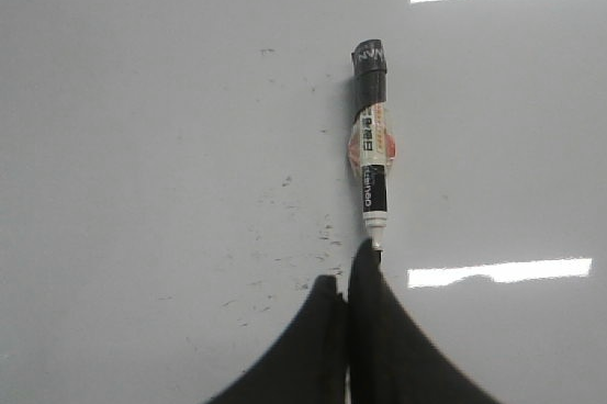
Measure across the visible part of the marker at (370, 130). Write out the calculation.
Real size ≈ 11.8 cm
Edges: (367, 230), (374, 39)
Size in the image = √((374 − 367)² + (230 − 39)²) = 191 px
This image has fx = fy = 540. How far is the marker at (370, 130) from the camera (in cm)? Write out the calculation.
Distance from the camera = focal length × real size / size in the image = 540 × 11.8 / 191 = 33.4 cm
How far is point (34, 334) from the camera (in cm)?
33.0
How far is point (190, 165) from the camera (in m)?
0.350
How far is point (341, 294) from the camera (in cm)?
11.9
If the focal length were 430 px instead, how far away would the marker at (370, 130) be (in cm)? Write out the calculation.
Distance from the camera = focal length × real size / size in the image = 430 × 11.8 / 191 = 26.6 cm
